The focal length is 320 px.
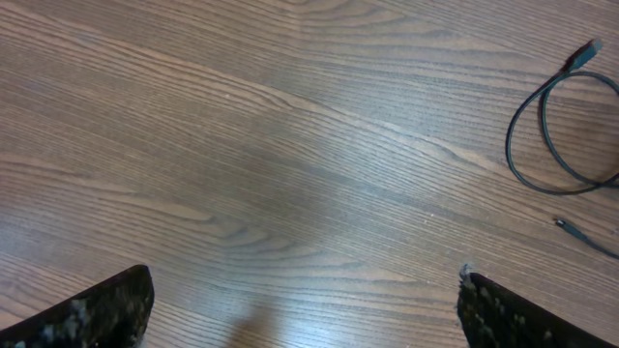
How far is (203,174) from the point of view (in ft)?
1.202

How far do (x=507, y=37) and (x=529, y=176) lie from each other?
0.160 m

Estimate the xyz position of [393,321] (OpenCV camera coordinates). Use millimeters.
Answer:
(99, 176, 375)

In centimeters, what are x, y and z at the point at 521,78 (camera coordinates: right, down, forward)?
(24.0, -10.8, 35.3)

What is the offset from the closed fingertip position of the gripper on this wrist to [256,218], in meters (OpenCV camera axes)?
(-0.062, 0.018, 0.274)

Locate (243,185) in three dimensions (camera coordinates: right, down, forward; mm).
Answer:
(-78, 12, 366)

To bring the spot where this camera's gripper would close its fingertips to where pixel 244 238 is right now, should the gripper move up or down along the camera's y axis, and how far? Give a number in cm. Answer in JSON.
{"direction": "down", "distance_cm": 4.2}

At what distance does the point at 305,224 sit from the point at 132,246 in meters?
0.209

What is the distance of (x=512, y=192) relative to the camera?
36.2 centimetres

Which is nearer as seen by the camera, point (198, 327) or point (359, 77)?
point (359, 77)

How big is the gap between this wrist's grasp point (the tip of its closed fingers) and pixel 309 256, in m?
0.283

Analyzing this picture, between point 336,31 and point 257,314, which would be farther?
point 257,314

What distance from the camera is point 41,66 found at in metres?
0.361

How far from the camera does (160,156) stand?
1.200 ft

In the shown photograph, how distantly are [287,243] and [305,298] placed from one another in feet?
0.230

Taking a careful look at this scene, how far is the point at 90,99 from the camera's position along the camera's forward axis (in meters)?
0.363

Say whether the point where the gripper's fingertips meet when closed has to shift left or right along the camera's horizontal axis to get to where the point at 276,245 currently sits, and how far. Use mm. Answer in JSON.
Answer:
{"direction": "left", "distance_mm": 39}

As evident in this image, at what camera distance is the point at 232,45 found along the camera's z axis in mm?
356

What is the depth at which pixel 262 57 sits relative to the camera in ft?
1.168

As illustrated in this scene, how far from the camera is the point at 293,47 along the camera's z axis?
1.164 ft

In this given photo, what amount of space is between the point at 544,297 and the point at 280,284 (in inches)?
12.38

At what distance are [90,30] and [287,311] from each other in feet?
1.315

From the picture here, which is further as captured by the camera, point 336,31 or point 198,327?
point 198,327

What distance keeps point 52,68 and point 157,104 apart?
0.130 metres

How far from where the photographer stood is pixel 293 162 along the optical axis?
364mm
